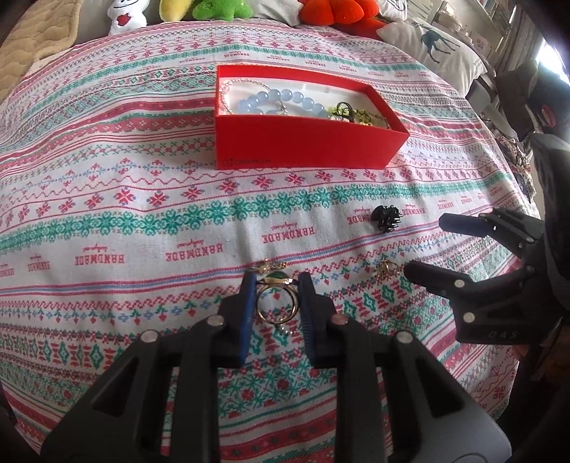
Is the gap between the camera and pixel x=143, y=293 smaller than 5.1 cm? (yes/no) no
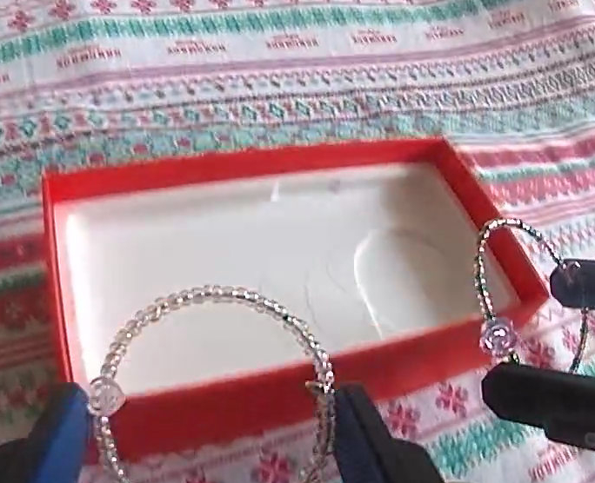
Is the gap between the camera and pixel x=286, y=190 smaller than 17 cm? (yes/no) no
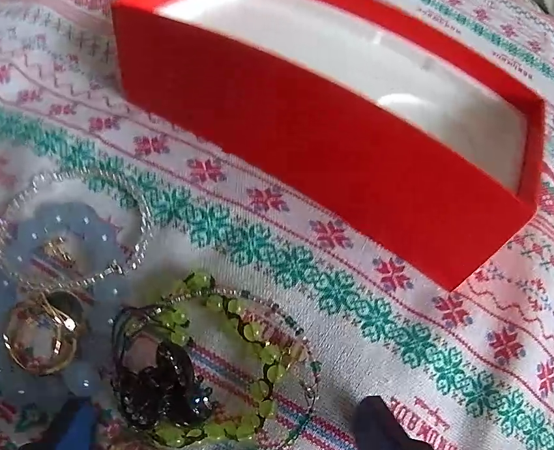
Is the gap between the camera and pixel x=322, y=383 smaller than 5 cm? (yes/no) no
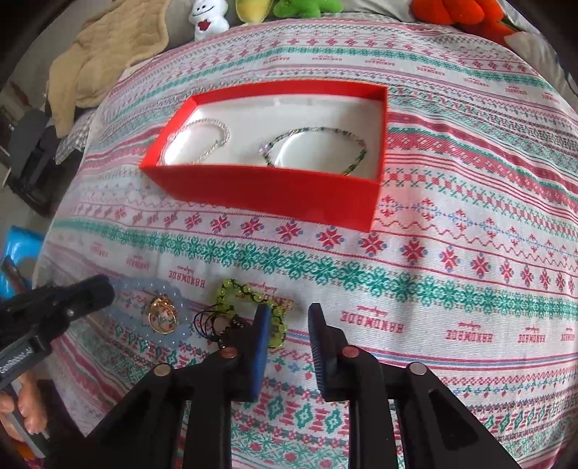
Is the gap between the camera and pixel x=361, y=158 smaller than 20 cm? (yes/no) yes
